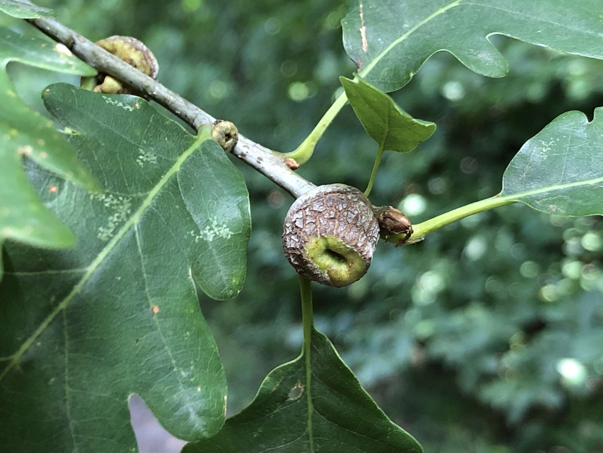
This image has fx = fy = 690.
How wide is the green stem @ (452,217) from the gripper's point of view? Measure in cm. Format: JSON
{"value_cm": 0.2}
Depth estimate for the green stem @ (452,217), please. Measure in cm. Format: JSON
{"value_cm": 13.1}
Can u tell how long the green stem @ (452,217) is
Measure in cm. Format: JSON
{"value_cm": 2.5}
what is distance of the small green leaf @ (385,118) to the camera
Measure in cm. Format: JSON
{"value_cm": 12.4}
